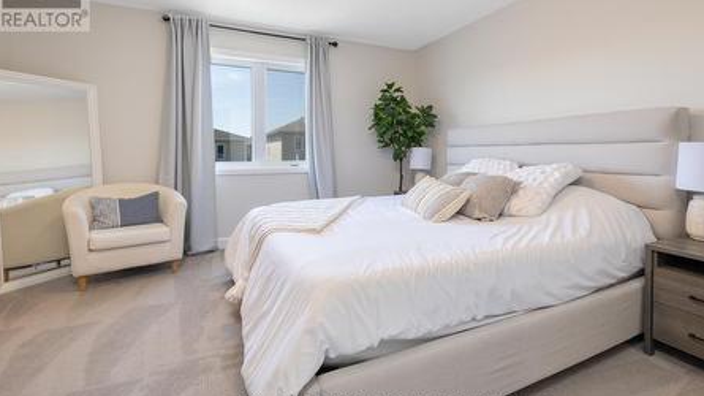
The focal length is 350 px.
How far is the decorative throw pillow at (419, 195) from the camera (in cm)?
253.4
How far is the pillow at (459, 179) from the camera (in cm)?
265.4
